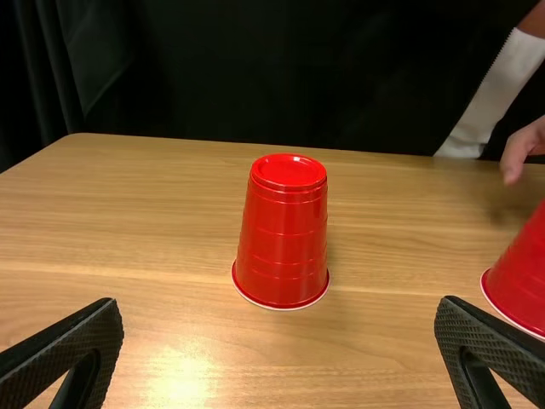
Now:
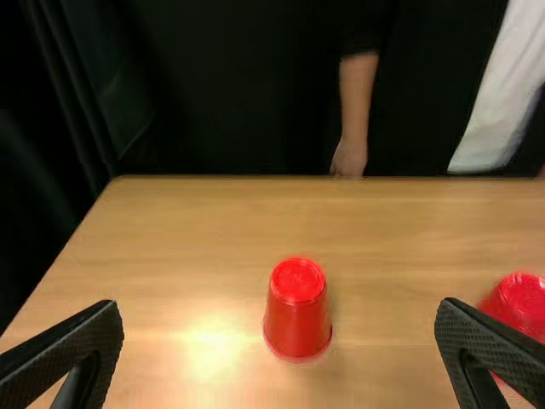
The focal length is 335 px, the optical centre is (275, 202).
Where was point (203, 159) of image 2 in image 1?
[179, 125]
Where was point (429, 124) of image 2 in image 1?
[427, 99]
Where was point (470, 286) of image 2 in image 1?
[492, 243]
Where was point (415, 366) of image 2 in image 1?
hidden
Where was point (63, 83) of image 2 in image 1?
[25, 12]
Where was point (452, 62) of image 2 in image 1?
[453, 27]
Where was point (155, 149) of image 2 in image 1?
[125, 108]
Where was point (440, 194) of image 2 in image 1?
[442, 167]
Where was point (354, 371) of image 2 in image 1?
[358, 319]
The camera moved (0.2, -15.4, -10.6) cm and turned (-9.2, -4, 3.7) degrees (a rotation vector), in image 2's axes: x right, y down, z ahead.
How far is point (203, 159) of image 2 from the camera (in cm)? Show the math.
Match in image 1: (179, 125)
Lens distortion: small
With the camera's turn undone = (179, 125) rotated by (9.2, 4, -3.7) degrees = (193, 74)
Disparity in y = 74 - 159 = -85 px
Pixels from centre = 74 - 202 = -128 px
Depth = (focal length × move down - pixels from centre × move ahead) / disparity = (335 × (-15.4) - (-128) × (-10.6)) / (-85) = (-5159 - 1356.8) / (-85) = -6515.8 / (-85) = 76.7 cm
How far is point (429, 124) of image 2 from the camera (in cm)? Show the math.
Match in image 1: (427, 99)
Lens distortion: small
With the camera's turn undone = (427, 99) rotated by (9.2, 4, -3.7) degrees = (459, 20)
Disparity in y = 20 - 124 = -104 px
Pixels from centre = 20 - 202 = -182 px
Depth = (focal length × move down - pixels from centre × move ahead) / disparity = (335 × (-15.4) - (-182) × (-10.6)) / (-104) = (-5159 - 1929.2) / (-104) = -7088.2 / (-104) = 68.2 cm
